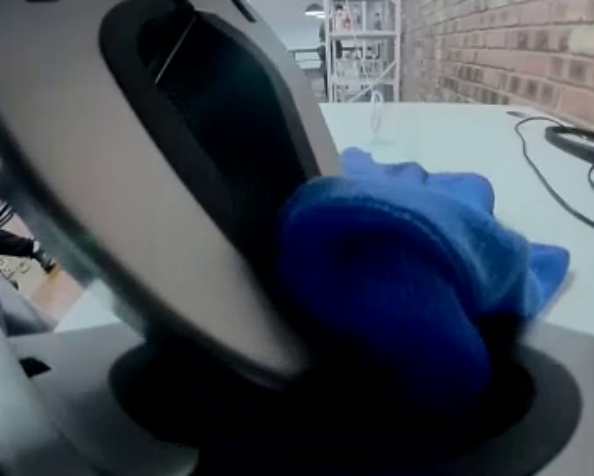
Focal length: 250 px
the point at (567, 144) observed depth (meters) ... 0.20
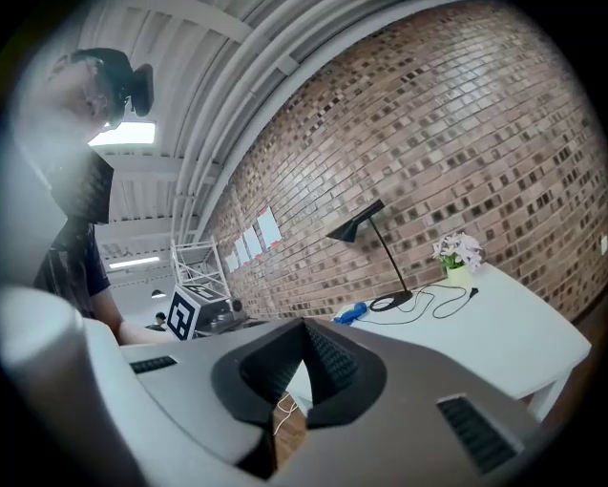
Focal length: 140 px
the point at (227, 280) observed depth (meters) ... 1.93
